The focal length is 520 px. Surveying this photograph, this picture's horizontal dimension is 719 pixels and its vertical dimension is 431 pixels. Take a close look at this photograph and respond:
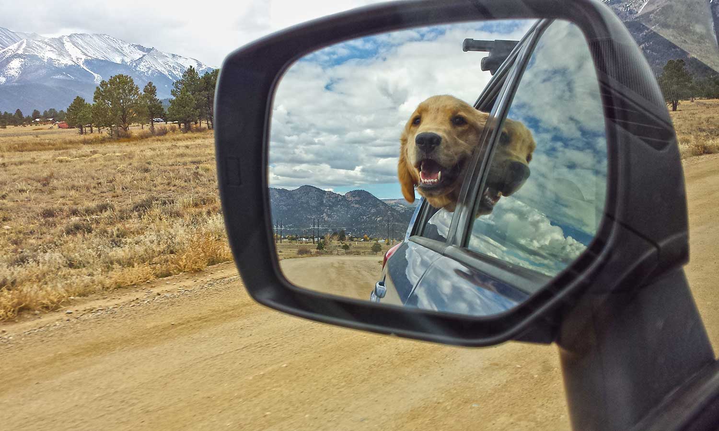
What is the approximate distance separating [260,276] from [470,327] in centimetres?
73

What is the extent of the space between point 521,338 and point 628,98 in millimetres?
563

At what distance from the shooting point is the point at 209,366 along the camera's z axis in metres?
4.30

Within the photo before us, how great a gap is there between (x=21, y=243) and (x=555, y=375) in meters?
11.8

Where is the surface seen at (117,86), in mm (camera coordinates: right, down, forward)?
(-26884, -14280, 58125)

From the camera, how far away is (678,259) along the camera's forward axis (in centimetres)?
106

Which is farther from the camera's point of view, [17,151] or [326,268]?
[17,151]

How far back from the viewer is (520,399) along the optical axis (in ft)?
10.3

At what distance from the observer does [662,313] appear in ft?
3.59

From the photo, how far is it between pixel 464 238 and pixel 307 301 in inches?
26.1

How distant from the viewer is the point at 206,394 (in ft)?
12.1

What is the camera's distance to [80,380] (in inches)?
163

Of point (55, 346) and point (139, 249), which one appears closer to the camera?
point (55, 346)

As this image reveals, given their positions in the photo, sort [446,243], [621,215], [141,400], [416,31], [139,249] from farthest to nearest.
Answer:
[139,249], [141,400], [446,243], [416,31], [621,215]

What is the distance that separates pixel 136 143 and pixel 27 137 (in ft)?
56.2

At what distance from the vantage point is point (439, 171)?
1.68m

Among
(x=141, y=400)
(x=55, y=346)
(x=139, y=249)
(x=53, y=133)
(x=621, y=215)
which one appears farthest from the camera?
(x=53, y=133)

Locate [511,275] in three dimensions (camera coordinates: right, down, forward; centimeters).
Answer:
(42, 16, 145)

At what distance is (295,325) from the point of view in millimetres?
5156

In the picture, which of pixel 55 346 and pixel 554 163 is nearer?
pixel 554 163

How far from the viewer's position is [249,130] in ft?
5.83

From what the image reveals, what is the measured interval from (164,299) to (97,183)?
17482 millimetres

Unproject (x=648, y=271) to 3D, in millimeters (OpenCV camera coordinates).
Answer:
(577, 113, 1047)
